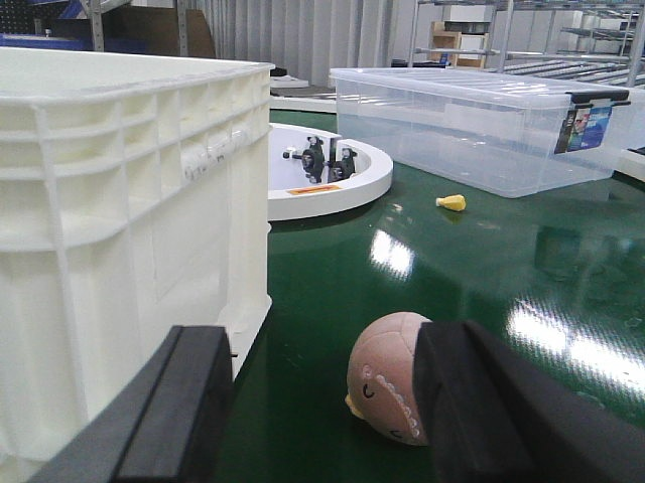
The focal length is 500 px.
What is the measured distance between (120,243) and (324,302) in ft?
0.982

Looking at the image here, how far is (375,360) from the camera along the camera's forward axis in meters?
0.304

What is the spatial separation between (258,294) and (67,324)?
25.0 centimetres

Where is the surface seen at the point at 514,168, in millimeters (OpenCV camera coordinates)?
(316, -98, 831)

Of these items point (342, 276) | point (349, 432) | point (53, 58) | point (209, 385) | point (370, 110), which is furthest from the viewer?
point (370, 110)

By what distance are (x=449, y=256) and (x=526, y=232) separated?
0.503ft

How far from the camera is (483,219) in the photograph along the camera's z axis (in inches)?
28.64

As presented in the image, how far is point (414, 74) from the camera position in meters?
1.239

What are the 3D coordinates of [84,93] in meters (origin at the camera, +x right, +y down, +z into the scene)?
(-0.080, -0.046, 0.171)

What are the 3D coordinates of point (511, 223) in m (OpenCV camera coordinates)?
(0.269, -0.006, 0.719)

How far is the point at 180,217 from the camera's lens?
25.8 cm

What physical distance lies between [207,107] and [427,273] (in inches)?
14.04

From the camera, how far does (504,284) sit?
21.09 inches

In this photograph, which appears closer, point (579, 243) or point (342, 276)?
point (342, 276)

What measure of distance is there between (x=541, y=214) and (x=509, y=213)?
48mm

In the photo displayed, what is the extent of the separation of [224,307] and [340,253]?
0.250m

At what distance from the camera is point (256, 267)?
1.384ft

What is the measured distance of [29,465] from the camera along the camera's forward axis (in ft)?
0.708

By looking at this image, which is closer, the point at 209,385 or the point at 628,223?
the point at 209,385

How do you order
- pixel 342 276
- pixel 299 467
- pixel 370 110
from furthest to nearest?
pixel 370 110 → pixel 342 276 → pixel 299 467

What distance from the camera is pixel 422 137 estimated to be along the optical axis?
3.297ft

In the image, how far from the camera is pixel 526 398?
8.1 cm

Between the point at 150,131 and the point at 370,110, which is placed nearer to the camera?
the point at 150,131
